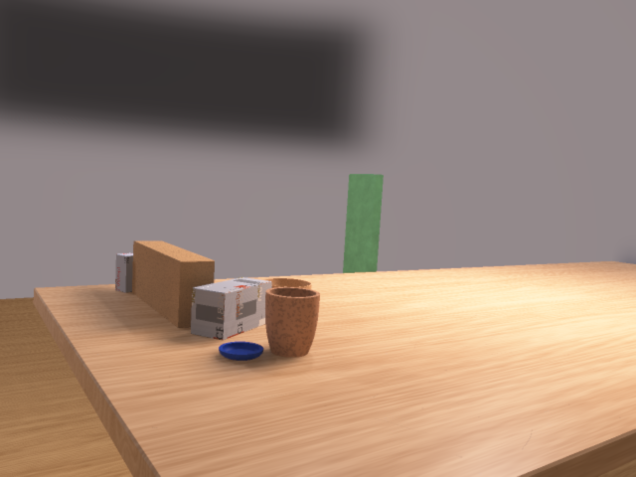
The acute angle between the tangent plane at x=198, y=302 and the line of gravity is 0 degrees.
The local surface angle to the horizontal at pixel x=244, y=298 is 90 degrees.
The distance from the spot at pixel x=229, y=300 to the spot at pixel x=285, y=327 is 0.103m.
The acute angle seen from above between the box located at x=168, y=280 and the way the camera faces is 33 degrees.
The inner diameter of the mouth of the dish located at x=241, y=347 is 0.043m.
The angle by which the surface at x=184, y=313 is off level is 90 degrees.
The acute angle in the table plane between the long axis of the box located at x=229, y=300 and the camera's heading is 25 degrees.
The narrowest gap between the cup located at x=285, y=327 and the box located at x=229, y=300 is 0.057m.
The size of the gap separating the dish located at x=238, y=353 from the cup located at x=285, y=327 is 0.009m.
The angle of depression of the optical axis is 5 degrees.
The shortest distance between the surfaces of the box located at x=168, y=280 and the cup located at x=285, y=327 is 0.119m.
